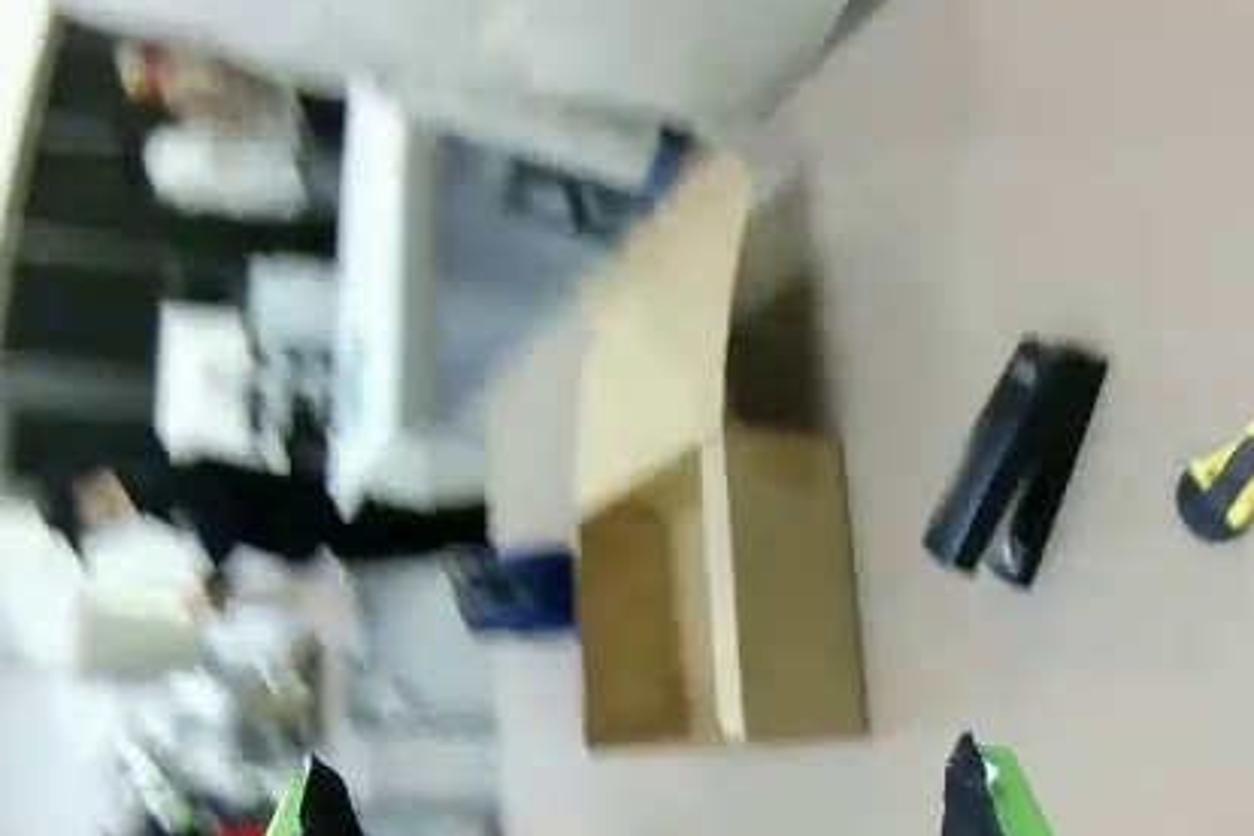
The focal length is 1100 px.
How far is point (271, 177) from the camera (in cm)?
569.5
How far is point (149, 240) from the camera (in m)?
6.765
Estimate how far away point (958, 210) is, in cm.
58.6
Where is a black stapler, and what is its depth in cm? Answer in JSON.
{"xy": [1031, 428], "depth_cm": 48.4}
